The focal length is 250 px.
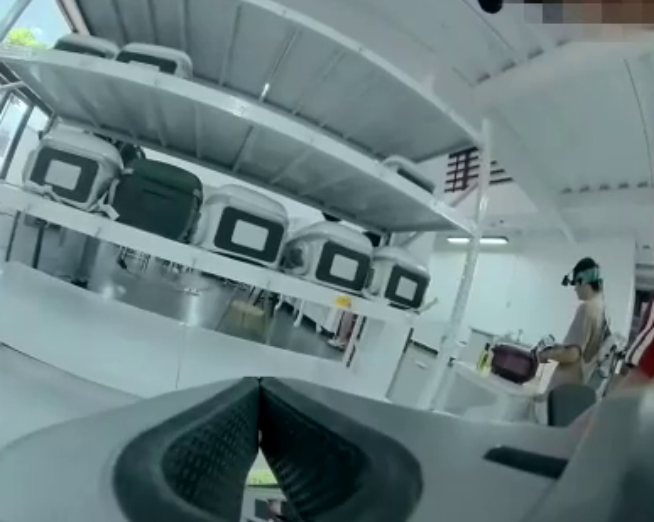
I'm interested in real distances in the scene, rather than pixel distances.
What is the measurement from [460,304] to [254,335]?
218.6cm

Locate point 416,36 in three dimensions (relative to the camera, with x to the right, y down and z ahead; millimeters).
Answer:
(773, -1633, 1548)

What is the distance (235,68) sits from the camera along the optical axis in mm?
955

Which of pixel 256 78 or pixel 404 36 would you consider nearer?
pixel 256 78

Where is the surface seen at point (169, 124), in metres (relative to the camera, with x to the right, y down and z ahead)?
(-0.564, -0.526, 0.753)

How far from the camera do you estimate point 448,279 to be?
4829 mm

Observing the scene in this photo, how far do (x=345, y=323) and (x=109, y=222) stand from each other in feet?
9.958

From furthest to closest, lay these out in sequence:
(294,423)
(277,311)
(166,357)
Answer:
(277,311)
(166,357)
(294,423)

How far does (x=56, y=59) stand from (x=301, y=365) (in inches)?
59.78

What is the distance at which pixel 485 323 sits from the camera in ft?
13.402

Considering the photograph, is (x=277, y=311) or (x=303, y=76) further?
(x=277, y=311)

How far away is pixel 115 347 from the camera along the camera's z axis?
0.593 metres

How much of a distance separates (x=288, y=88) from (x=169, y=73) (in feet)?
1.988

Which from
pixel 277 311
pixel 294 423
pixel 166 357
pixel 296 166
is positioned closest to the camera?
pixel 294 423

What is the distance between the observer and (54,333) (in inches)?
18.12

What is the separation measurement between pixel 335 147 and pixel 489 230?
13.981ft

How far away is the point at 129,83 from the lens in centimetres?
44.8

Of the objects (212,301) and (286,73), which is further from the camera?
(212,301)

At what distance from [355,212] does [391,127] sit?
0.468 meters

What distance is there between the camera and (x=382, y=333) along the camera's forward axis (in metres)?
1.468

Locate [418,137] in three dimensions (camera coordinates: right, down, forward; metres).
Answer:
(0.486, -0.613, 1.240)

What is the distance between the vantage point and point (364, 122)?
123.3 cm

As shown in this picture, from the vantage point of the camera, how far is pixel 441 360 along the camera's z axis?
1.036 metres
